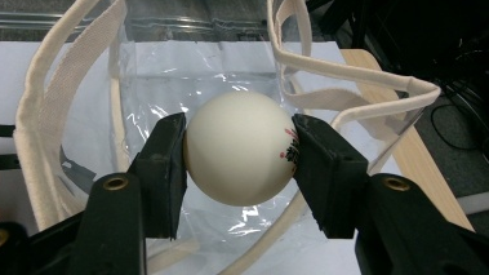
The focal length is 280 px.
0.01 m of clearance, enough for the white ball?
No
